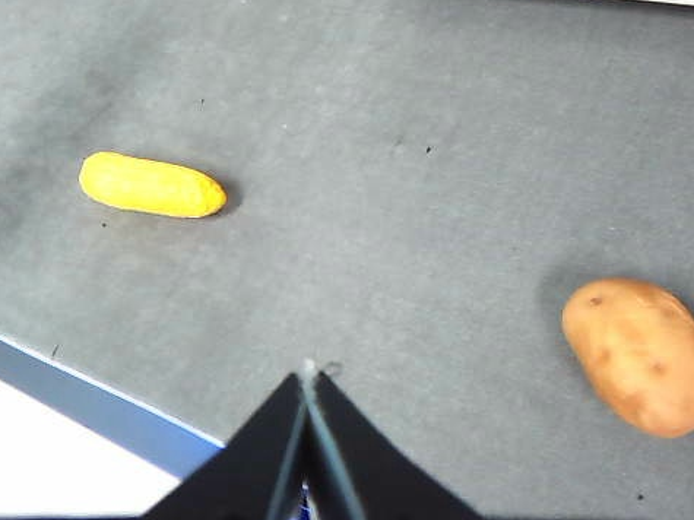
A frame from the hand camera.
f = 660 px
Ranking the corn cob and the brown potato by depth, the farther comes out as the corn cob.
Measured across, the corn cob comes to 1.7 inches.
